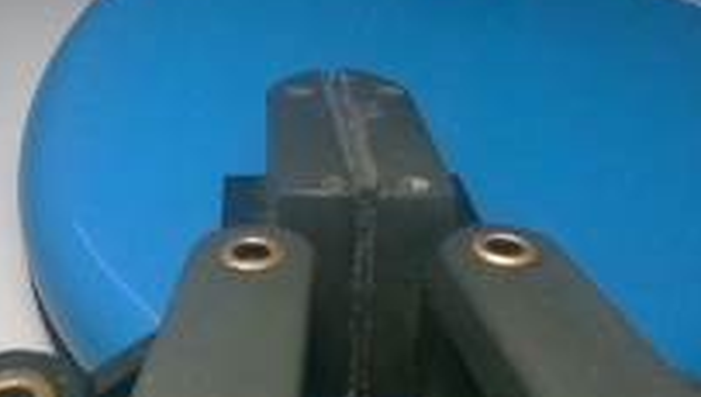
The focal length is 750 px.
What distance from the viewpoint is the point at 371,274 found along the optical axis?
0.081 meters

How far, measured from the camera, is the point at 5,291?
0.427 ft

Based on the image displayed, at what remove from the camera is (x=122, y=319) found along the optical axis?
0.103m

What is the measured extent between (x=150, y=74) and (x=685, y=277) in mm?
89

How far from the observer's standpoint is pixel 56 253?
0.110 metres

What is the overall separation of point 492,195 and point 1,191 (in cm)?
9.4

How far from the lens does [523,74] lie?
0.128 meters

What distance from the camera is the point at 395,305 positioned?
8.1 cm

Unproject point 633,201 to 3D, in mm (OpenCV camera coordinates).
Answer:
(41, 0, 115)

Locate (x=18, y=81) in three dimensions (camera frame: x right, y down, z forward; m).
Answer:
(-0.074, -0.026, 0.160)

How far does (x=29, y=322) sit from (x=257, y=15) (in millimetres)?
68

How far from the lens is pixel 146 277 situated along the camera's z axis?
0.349 feet

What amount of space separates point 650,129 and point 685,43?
0.021m

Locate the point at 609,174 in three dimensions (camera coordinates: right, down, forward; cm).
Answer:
(3.9, -0.4, 11.8)

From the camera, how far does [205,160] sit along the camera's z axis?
11.7 cm

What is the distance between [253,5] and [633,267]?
0.078 metres

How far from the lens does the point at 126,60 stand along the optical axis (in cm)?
12.9
